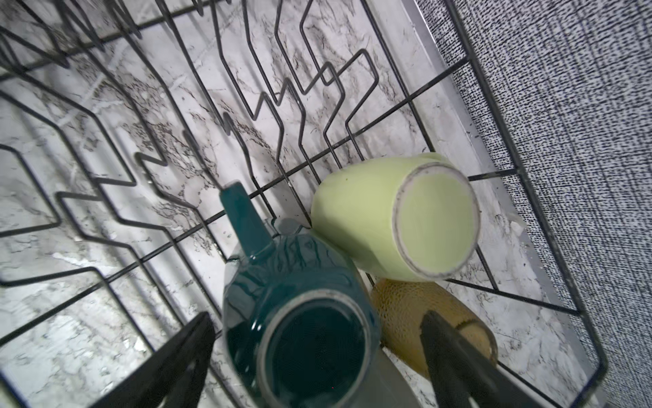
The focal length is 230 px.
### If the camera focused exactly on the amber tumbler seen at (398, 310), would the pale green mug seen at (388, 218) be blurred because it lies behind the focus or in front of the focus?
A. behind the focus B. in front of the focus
B

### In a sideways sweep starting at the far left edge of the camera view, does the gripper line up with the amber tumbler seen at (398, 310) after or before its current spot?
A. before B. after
B

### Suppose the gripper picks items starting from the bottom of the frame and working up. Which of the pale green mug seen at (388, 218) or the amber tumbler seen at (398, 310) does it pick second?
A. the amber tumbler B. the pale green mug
B

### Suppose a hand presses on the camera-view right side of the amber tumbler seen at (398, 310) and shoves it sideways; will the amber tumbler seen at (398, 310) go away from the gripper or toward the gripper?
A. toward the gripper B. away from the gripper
A

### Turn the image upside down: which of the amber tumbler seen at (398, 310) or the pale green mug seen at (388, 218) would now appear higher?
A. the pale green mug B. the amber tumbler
B

